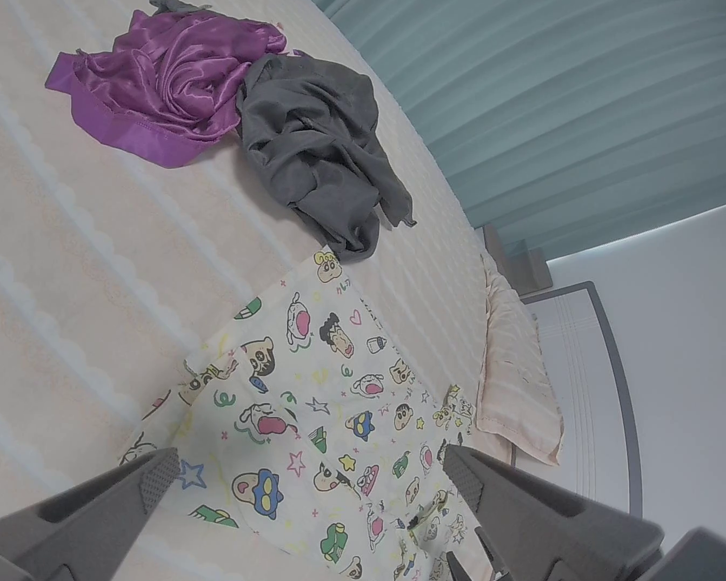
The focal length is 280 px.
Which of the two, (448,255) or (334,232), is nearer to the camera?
(334,232)

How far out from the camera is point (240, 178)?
1.012 ft

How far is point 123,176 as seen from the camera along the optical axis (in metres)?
0.195

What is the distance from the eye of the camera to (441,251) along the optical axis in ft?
2.559

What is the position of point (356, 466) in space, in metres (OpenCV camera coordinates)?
(-0.002, 0.209, 0.298)

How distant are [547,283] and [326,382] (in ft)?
4.981

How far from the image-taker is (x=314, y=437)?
264mm

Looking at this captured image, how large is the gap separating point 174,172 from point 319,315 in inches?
9.15

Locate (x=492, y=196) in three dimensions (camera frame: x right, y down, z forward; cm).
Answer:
(71.7, -51.8, 147.5)

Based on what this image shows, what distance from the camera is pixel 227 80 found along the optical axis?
0.860 ft

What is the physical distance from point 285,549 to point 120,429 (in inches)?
7.67

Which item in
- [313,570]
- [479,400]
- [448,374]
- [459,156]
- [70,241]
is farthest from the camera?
[459,156]

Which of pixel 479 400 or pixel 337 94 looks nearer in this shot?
pixel 337 94

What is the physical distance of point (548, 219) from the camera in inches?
57.36

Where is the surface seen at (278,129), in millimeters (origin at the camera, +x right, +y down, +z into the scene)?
(-91, -189, 291)

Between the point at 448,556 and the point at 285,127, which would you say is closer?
the point at 285,127

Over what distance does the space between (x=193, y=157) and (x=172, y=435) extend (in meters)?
0.274

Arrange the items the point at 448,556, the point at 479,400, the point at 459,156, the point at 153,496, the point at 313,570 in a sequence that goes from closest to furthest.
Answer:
1. the point at 153,496
2. the point at 313,570
3. the point at 448,556
4. the point at 479,400
5. the point at 459,156

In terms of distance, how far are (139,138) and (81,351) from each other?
20.6cm

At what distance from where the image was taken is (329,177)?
1.138ft

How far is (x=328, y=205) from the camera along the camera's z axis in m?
0.335

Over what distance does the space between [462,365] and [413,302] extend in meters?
0.252

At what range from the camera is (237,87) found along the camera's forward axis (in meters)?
0.275
